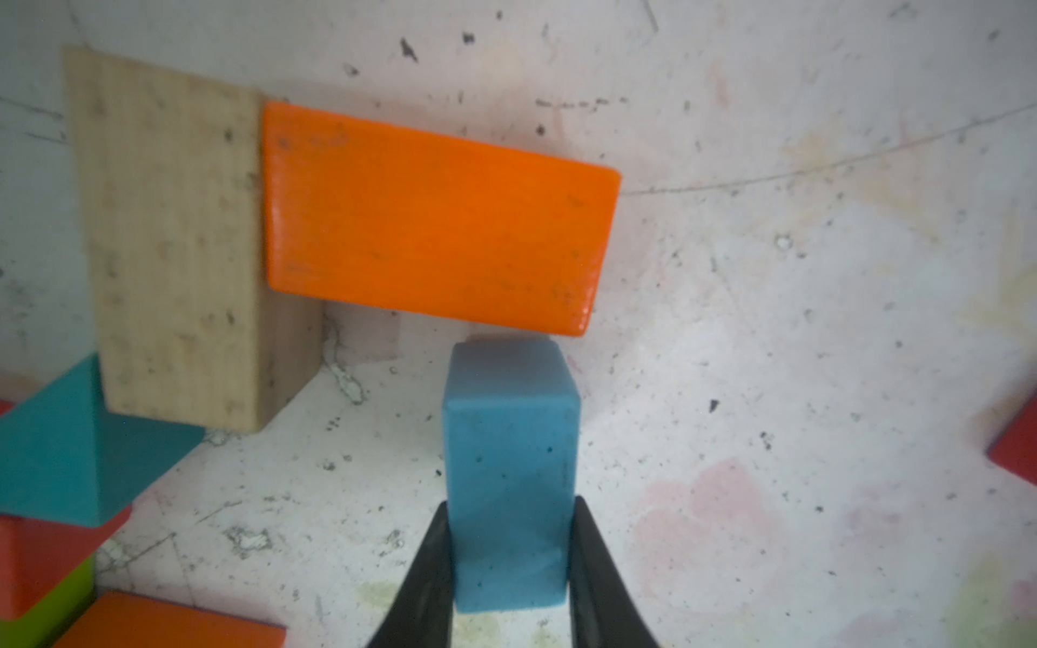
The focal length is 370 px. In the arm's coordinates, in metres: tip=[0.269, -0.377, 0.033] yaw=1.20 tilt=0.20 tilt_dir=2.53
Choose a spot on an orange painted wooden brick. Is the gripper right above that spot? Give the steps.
Orange painted wooden brick: at (438, 220)
Where the gripper would land: (509, 471)
Gap right in the picture ~ -0.012 m
Gap up in the picture ~ 0.073 m
Picture right, in the arm's axes = (cos(yaw), sin(yaw)) = (cos(1.20), sin(1.20)) = (0.362, 0.932)
Picture up, in the arm's axes = (-sin(yaw), cos(yaw)) = (-0.932, 0.362)
Move = gap right * picture right + gap up * picture up = -0.012 * (0.362, 0.932) + 0.073 * (-0.932, 0.362) = (-0.072, 0.015) m
New position = tip + move = (0.269, -0.377) + (-0.072, 0.015) = (0.197, -0.362) m
Distance to move = sqrt((-0.072)**2 + 0.015**2) = 0.074 m
Lined up (within 0.02 m)? 0.074 >= 0.02, so no
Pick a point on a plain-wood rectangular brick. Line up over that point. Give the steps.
Plain-wood rectangular brick: at (169, 235)
Where the gripper would land: (509, 471)
Gap right in the picture ~ -0.059 m
Gap up in the picture ~ 0.071 m
Picture right, in the arm's axes = (cos(yaw), sin(yaw)) = (cos(1.20), sin(1.20)) = (0.362, 0.932)
Picture up, in the arm's axes = (-sin(yaw), cos(yaw)) = (-0.932, 0.362)
Move = gap right * picture right + gap up * picture up = -0.059 * (0.362, 0.932) + 0.071 * (-0.932, 0.362) = (-0.088, -0.029) m
New position = tip + move = (0.269, -0.377) + (-0.088, -0.029) = (0.181, -0.406) m
Distance to move = sqrt((-0.088)**2 + (-0.029)**2) = 0.093 m
Already lined up (within 0.02 m)? 0.093 >= 0.02, so no
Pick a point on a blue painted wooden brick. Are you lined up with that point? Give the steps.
Blue painted wooden brick: at (508, 482)
Where the gripper would land: (509, 471)
Gap right in the picture ~ -0.001 m
Gap up in the picture ~ 0.023 m, after correcting for the viewing angle (in raw pixels, the point is below the landing spot)
Picture right, in the arm's axes = (cos(yaw), sin(yaw)) = (cos(1.20), sin(1.20)) = (0.362, 0.932)
Picture up, in the arm's axes = (-sin(yaw), cos(yaw)) = (-0.932, 0.362)
Move = gap right * picture right + gap up * picture up = -0.001 * (0.362, 0.932) + 0.023 * (-0.932, 0.362) = (-0.022, 0.007) m
New position = tip + move = (0.269, -0.377) + (-0.022, 0.007) = (0.247, -0.370) m
Distance to move = sqrt((-0.022)**2 + 0.007**2) = 0.023 m
Lined up (within 0.02 m)? 0.023 >= 0.02, so no
